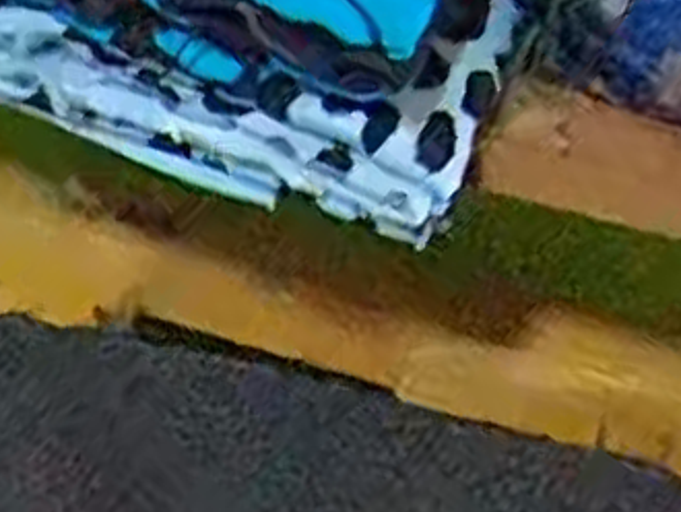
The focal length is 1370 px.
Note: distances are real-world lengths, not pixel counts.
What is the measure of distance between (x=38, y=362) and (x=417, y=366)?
0.588 ft

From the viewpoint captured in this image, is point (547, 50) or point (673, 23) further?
point (547, 50)

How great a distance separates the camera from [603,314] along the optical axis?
0.64 metres

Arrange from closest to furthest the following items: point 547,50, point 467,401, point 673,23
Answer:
point 673,23
point 547,50
point 467,401

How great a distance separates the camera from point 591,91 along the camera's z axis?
0.43 meters

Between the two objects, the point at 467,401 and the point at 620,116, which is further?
the point at 467,401

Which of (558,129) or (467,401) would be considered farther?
(467,401)

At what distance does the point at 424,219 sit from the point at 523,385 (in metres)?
0.27

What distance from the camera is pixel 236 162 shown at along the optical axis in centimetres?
40.1

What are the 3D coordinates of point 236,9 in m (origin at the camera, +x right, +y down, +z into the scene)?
(-0.028, -0.067, 0.370)

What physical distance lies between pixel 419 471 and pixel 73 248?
0.774 feet

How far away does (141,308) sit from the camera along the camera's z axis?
701 millimetres

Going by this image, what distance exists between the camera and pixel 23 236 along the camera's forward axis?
0.70 meters

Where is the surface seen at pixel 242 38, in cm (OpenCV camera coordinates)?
(-2.7, -6.0, 37.6)

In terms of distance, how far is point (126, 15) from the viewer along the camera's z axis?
1.253ft

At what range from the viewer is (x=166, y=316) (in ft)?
2.30

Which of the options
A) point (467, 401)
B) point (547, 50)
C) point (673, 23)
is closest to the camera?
point (673, 23)

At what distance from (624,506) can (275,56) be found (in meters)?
0.27

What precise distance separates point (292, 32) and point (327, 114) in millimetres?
28

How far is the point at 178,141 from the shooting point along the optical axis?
0.40m

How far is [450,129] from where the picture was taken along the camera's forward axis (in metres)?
0.40

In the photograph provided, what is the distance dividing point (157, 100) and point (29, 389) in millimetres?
262

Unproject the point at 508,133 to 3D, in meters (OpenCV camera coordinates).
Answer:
(0.051, -0.038, 0.424)
